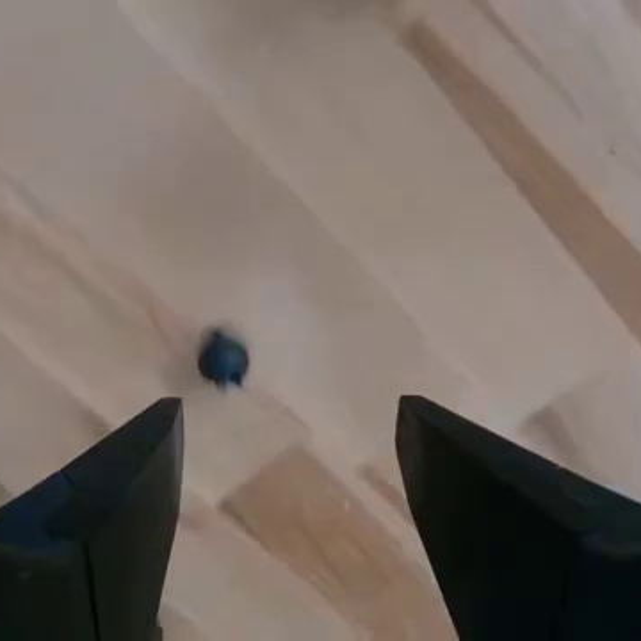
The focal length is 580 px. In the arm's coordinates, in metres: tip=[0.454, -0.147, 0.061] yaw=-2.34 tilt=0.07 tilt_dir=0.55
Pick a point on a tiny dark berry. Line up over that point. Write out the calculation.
Tiny dark berry: at (223, 358)
Spot straight below the gripper: (292, 316)
Gap right in the picture ≈ -0.019 m
Gap up in the picture ≈ -0.012 m
Picture right, in the arm's axes = (cos(yaw), sin(yaw)) = (cos(-2.34), sin(-2.34)) = (-0.696, -0.718)
Picture up, in the arm's axes = (-sin(yaw), cos(yaw)) = (0.718, -0.696)
Move = gap right × picture right + gap up × picture up = -0.019 × (-0.696, -0.718) + (-0.012) × (0.718, -0.696) = (0.005, 0.022) m
Target = tip + move = (0.454, -0.147) + (0.005, 0.022) = (0.459, -0.125) m
Length of the move = √(0.005² + 0.022²) = 0.023 m
Lined up before the move (within 0.02 m)? 0.023 ≥ 0.02, so no
